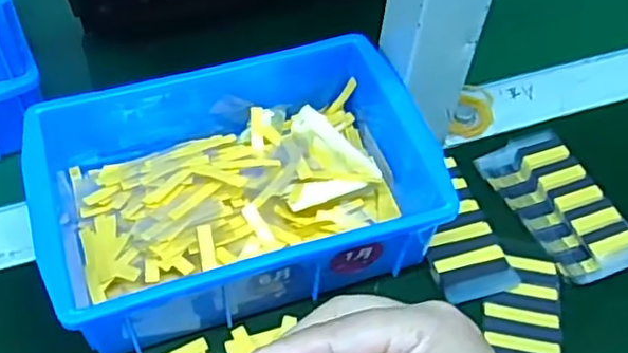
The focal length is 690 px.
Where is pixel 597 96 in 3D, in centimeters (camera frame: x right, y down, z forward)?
(20.3, -5.7, 49.7)

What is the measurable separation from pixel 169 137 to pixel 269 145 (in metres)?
0.061

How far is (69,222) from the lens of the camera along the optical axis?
0.379 m

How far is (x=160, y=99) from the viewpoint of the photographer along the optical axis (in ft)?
1.369

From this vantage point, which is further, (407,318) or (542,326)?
(542,326)

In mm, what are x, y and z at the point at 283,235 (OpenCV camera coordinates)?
(-17, 32, 381)

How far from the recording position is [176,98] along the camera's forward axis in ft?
1.373

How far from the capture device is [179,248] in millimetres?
363

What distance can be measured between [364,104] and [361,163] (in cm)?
4.5

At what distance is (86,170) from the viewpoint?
41.3cm

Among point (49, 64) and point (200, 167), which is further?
point (49, 64)

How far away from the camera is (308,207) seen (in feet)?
1.266

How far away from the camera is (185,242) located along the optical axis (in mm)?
364

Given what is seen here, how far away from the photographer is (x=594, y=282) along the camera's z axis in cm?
39.3

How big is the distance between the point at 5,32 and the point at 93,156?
0.089m

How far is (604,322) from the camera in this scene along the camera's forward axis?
0.380 m

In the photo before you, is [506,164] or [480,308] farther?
[506,164]

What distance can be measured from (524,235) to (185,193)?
0.655 ft

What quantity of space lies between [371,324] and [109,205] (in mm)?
190

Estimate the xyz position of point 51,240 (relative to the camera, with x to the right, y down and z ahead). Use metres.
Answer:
(-0.122, 0.030, 0.321)

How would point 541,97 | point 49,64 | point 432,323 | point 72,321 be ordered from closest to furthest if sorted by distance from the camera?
point 432,323, point 72,321, point 541,97, point 49,64

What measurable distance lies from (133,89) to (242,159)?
7.6 centimetres

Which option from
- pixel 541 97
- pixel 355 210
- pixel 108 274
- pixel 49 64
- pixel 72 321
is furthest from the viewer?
pixel 49 64
